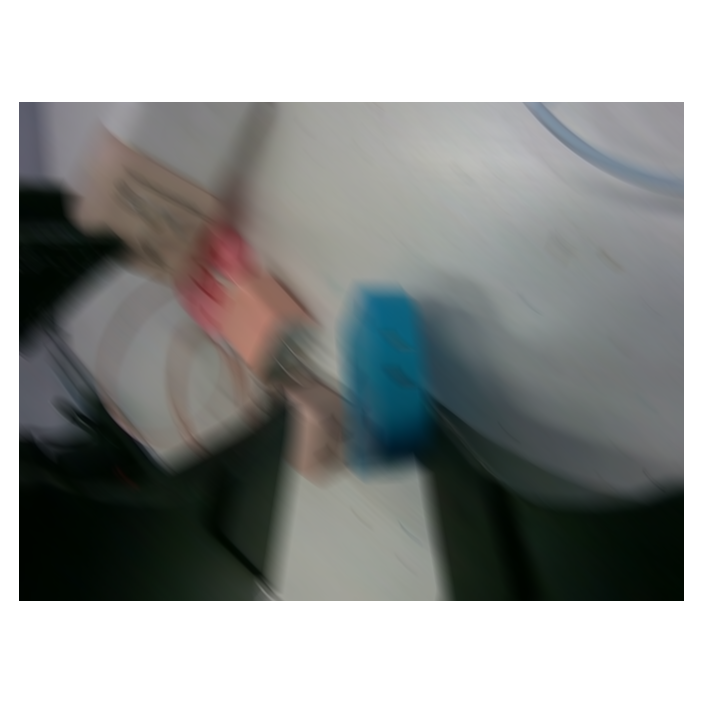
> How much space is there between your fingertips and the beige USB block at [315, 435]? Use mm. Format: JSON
{"estimate_mm": 49}
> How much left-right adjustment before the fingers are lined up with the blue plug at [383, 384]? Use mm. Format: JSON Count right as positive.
{"right_mm": 9}
